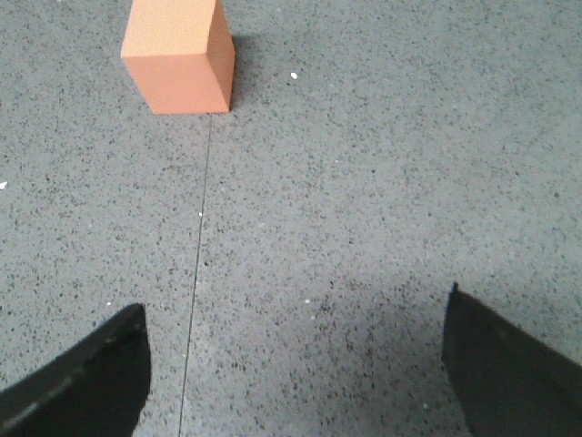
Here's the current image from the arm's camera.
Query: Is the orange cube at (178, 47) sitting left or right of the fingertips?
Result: Left
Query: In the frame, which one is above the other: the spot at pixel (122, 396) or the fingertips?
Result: The fingertips
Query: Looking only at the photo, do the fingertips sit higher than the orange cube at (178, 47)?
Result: No
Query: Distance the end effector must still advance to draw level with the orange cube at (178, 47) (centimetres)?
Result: 21.7 cm
